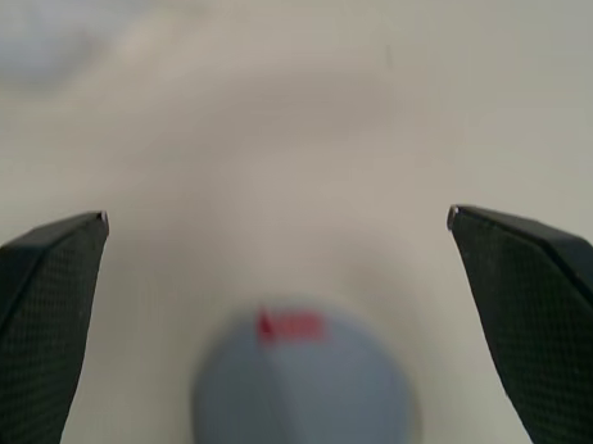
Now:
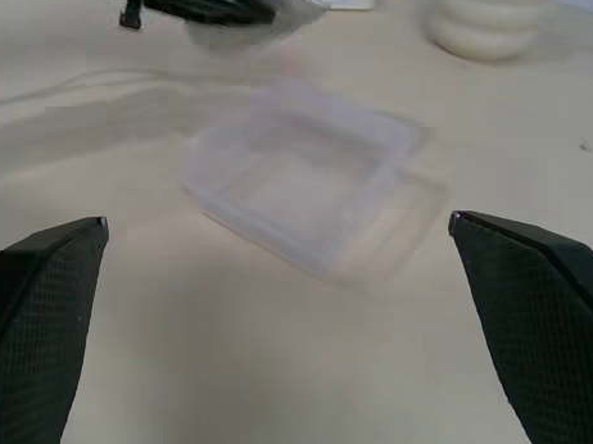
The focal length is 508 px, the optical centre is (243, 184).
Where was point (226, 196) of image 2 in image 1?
out of view
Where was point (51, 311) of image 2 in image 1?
on the gripper
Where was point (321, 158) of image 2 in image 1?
[100, 14]
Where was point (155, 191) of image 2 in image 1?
out of view
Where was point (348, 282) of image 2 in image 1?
[122, 106]
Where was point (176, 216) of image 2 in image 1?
out of view
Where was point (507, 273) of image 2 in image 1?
on the gripper
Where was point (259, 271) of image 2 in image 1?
[22, 113]
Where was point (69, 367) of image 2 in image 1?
on the gripper
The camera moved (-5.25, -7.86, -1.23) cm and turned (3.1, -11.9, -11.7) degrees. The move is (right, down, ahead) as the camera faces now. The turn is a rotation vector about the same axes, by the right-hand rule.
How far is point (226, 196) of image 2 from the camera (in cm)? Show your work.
Same point in image 1: out of view, so can't triangulate
Depth by eye ≈ 30.1 cm
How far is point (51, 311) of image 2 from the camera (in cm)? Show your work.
Same point in image 1: it moves with the camera, so can't triangulate
Depth by eye ≈ 7.4 cm
